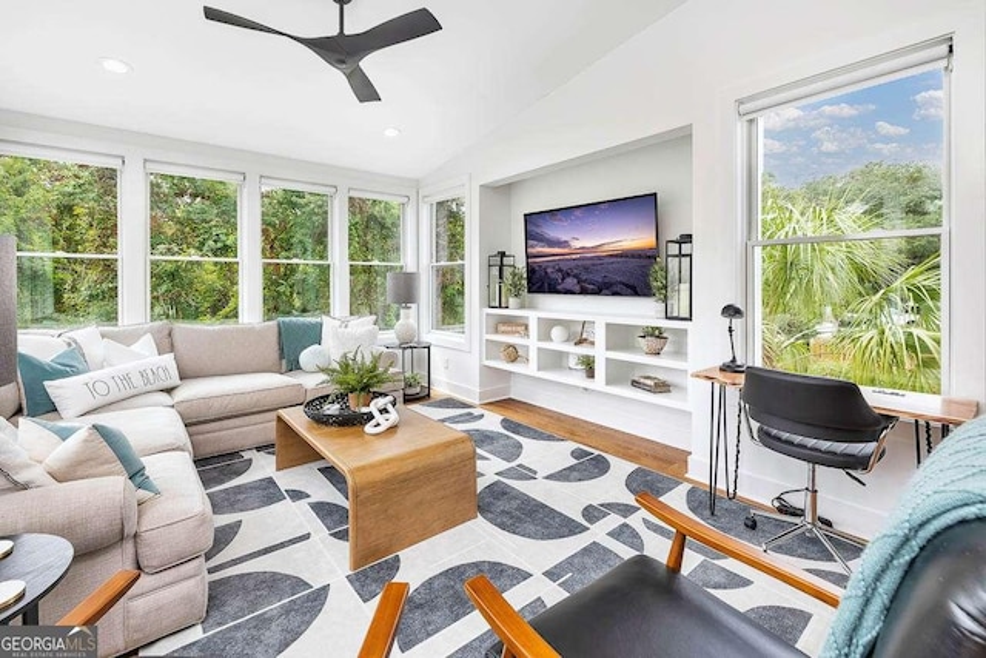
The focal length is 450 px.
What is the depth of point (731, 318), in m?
2.578
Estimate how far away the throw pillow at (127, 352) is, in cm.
329.5
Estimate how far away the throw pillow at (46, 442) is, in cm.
165.8
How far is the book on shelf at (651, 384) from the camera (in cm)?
349.6
